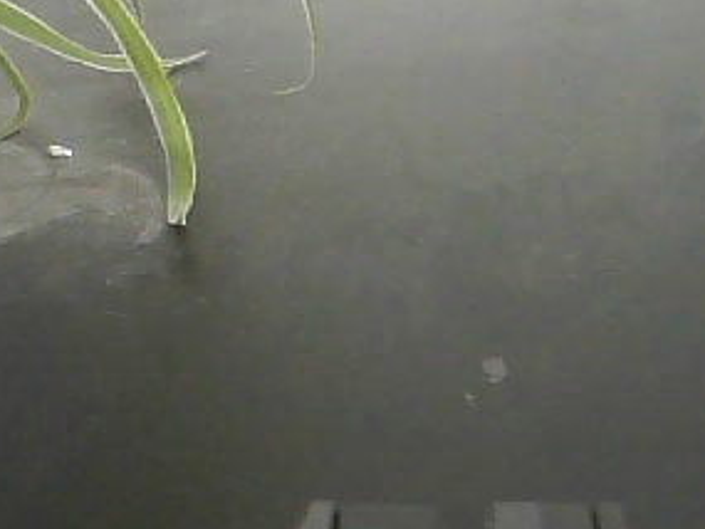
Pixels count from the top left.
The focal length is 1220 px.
### Pixel x=174, y=25 or pixel x=649, y=191, farther from camera?
pixel x=174, y=25

### Please identify which of pixel x=392, y=463 and pixel x=18, y=322 is nearest the camera.
pixel x=392, y=463

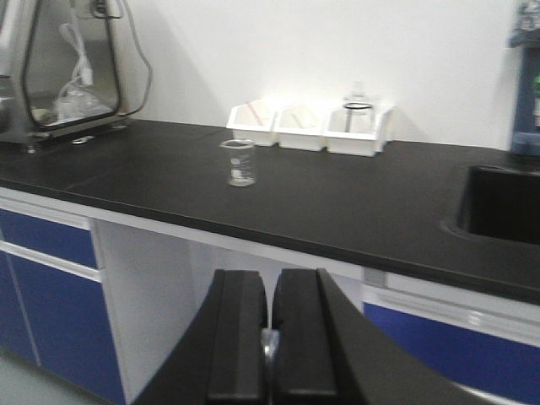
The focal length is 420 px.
### Pixel x=498, y=22 or pixel x=345, y=315, farther from camera?
pixel x=498, y=22

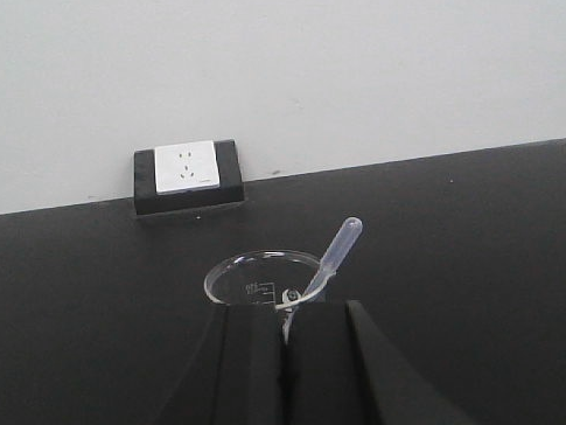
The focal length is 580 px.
### Pixel x=224, y=353 or the plastic pipette at x=335, y=251, farther from camera?
plastic pipette at x=335, y=251

